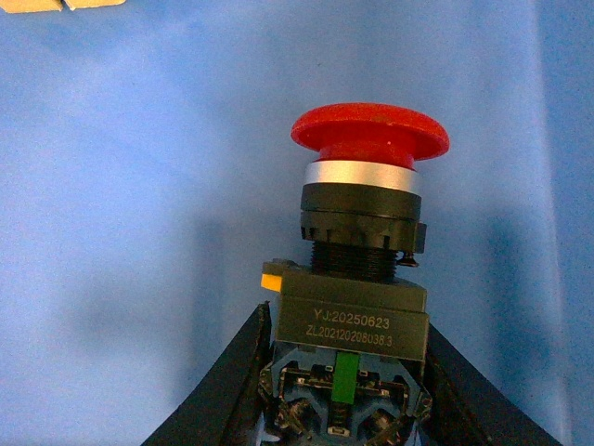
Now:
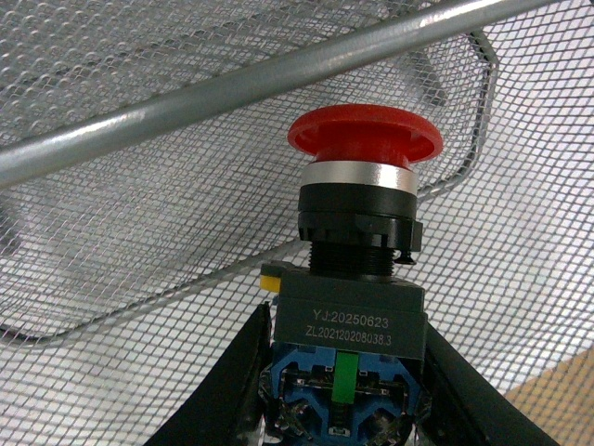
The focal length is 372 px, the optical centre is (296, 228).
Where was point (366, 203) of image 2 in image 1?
moved
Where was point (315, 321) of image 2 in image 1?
moved
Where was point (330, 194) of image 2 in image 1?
moved
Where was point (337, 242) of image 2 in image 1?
moved
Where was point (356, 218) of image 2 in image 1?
moved
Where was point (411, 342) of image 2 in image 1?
on the gripper
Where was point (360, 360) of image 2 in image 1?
moved
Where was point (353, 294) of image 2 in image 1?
moved
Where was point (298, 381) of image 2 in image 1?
moved
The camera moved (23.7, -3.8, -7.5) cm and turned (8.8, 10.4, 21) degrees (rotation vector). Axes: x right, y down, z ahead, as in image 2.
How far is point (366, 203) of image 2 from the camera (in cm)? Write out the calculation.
In image 1: it moved, so can't triangulate
Depth ~ 7.7 cm
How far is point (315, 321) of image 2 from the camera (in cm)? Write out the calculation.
In image 1: it moved, so can't triangulate
Depth ~ 7.6 cm
